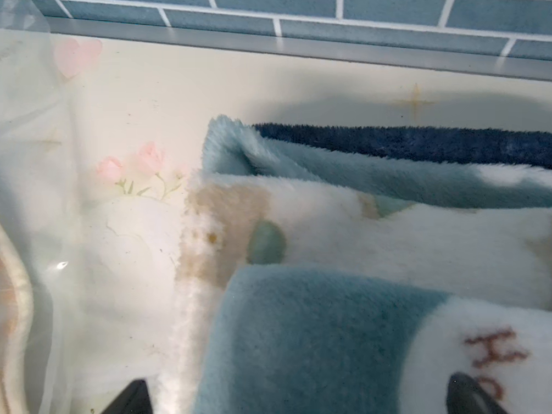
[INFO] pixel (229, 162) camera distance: 198 millimetres
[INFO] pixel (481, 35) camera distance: 299 millimetres
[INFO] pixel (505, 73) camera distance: 323 millimetres
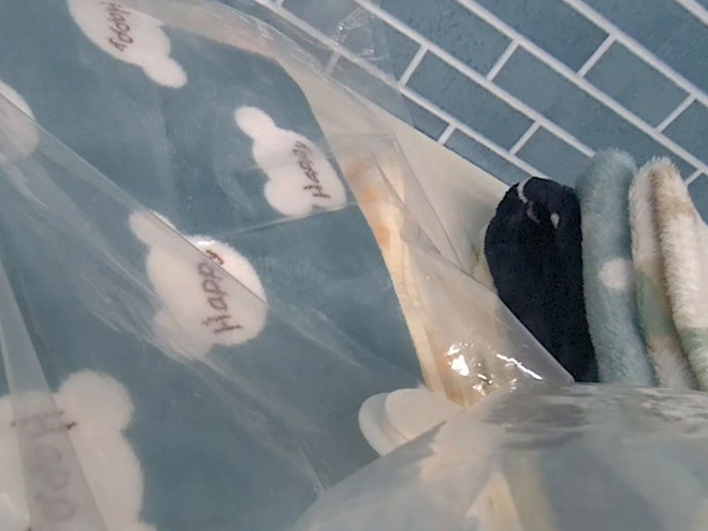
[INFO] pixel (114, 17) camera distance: 304 millimetres
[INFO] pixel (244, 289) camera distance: 252 millimetres
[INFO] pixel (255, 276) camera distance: 259 millimetres
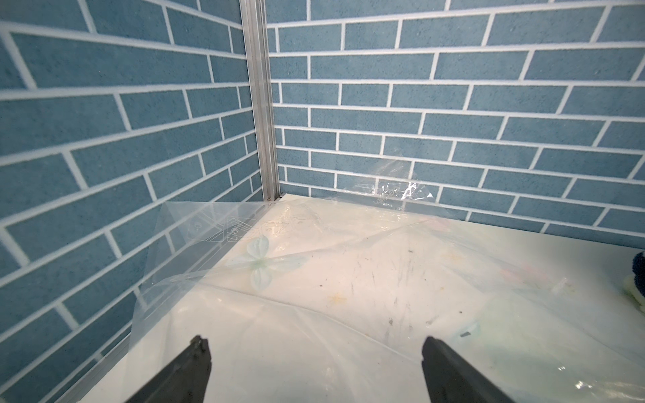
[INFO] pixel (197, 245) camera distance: 365 millimetres
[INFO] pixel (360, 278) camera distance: 302 millimetres
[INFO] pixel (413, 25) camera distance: 333 millimetres
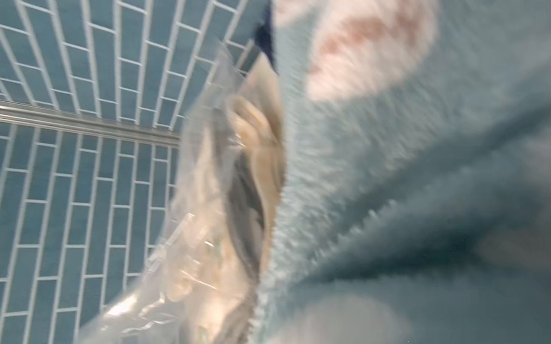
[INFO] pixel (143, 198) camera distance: 737 millimetres
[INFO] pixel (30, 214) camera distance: 619 millimetres
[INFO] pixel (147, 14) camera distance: 459 millimetres
